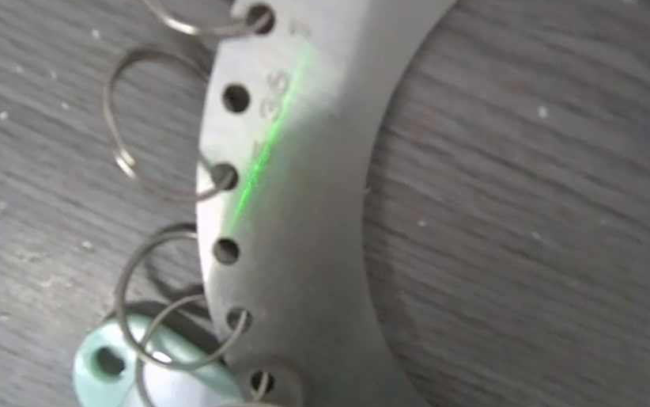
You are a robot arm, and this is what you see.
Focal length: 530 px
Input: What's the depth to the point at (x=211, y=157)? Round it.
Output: 3 inches
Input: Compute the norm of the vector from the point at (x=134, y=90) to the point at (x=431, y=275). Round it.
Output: 2 inches
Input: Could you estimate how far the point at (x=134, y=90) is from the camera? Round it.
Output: 4 inches
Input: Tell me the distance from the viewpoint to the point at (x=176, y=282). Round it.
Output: 4 inches
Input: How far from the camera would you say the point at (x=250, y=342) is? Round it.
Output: 4 inches
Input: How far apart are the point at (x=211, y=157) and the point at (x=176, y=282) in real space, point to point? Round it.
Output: 1 inch
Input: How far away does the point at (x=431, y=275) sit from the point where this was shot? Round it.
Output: 4 inches
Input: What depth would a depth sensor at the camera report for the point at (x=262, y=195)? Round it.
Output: 3 inches
